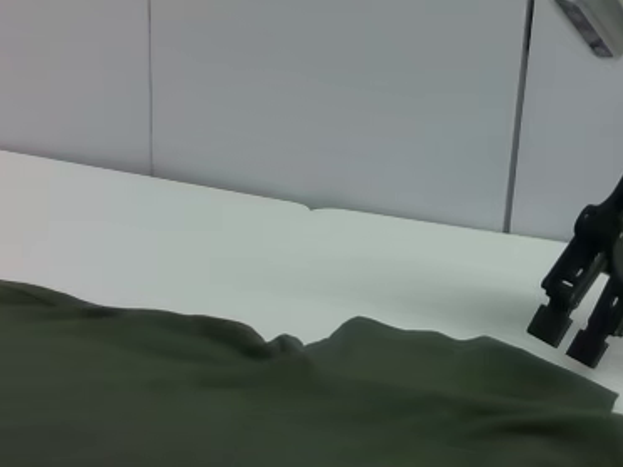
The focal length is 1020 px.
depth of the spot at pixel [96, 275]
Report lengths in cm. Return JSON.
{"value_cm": 72.9}
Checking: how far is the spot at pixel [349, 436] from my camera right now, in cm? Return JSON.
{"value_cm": 50.3}
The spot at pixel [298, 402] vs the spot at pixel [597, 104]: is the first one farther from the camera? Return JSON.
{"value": false}
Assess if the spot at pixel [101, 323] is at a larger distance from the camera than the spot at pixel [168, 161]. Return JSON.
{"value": false}
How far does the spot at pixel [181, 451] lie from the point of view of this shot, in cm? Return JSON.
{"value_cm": 48.5}
